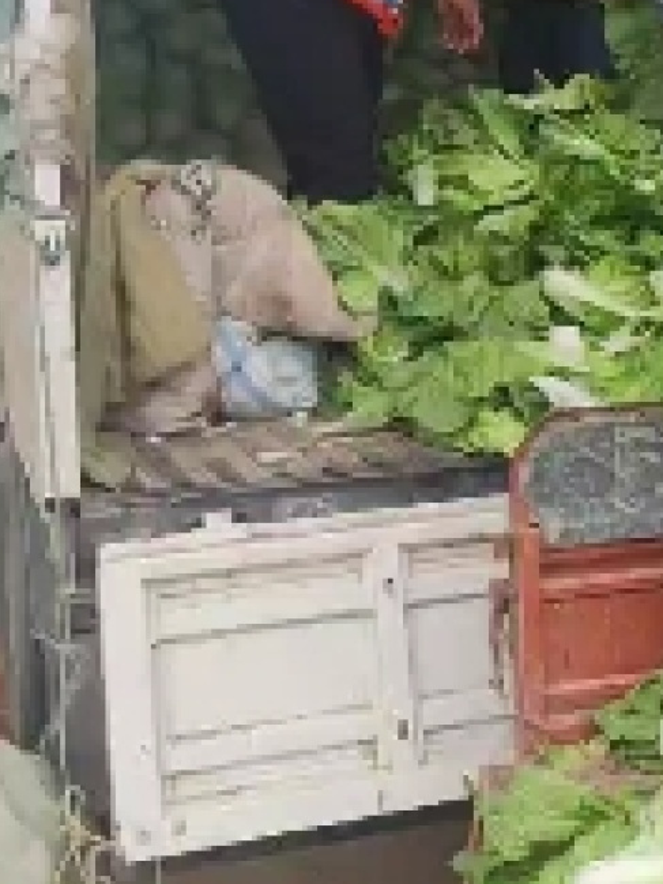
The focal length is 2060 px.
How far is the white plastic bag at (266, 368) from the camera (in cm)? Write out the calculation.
Edge pixels: (214, 366), (318, 366)
Actual span ≈ 20.3 cm
Span in the image = 318 - 214 = 104 px
Distance = focal length * actual span / span in the image = 2060 * 20.3 / 104 = 402.1 cm
